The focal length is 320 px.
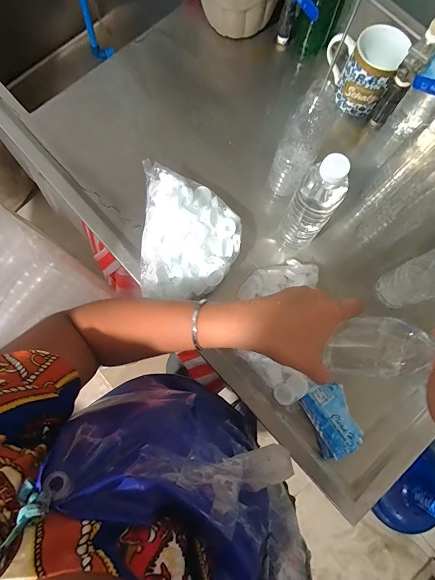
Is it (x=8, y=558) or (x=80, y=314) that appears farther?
(x=80, y=314)

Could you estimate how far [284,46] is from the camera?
2.179ft

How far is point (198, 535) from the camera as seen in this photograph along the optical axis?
216 mm

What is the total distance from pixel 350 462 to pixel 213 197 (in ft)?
1.568

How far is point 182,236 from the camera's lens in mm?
508

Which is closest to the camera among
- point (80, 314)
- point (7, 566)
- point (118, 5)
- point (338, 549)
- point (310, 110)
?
point (7, 566)

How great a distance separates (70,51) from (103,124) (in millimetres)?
604

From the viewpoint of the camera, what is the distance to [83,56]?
1120 mm

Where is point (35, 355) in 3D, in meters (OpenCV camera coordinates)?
(-0.158, 0.057, 0.267)

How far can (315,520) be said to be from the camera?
125.8 centimetres

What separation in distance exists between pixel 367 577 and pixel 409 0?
5.895 ft

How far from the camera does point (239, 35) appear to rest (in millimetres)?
656

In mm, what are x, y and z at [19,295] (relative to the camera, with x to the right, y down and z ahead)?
(-292, 9, 455)

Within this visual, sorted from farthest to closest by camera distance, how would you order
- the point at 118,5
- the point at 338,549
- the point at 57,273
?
the point at 338,549 > the point at 118,5 > the point at 57,273

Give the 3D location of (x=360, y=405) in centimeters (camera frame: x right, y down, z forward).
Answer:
(22.7, 18.5, 50.2)

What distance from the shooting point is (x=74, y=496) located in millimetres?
187

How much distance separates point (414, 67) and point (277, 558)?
636 millimetres

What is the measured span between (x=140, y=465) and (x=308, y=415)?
0.346 m

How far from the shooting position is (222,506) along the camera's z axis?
21.0cm

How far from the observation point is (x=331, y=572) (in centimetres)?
121.6

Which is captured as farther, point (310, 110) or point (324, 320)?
point (310, 110)

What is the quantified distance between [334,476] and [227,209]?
45.6 cm

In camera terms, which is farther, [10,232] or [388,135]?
[388,135]
